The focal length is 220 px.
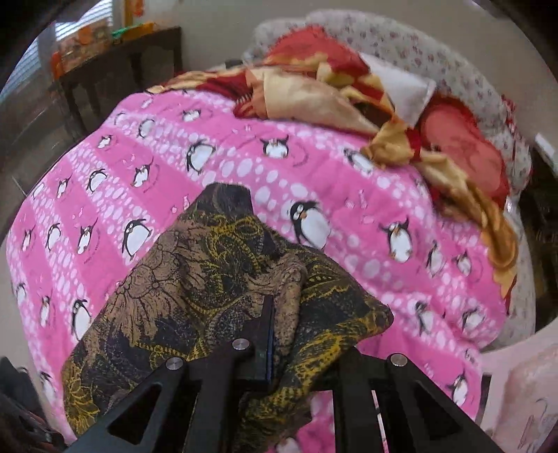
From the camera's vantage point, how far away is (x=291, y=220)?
214 millimetres

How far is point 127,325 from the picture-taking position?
0.131m

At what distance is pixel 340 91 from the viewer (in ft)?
1.058

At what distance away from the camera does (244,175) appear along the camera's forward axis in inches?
9.41

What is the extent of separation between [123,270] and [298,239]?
213 millimetres

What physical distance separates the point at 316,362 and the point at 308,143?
26.5 centimetres

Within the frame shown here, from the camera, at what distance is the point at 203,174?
26.1 cm

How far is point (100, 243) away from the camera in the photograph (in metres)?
0.225

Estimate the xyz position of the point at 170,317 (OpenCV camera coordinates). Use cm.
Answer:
(-8.1, 5.2, 13.8)

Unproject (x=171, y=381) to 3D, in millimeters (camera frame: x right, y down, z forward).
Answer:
(-41, 50, 62)

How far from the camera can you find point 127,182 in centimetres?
27.9

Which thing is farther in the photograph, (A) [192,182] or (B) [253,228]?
(A) [192,182]

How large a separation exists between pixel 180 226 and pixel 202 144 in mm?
158

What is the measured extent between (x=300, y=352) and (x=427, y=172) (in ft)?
1.244

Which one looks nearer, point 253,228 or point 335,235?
point 253,228

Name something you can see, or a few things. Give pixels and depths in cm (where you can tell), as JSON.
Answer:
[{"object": "floral pillow", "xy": [436, 59]}, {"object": "dark wooden table", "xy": [115, 59]}, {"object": "garment", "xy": [209, 279], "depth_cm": 16.0}]

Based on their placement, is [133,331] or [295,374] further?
[133,331]

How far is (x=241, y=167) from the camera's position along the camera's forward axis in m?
0.243
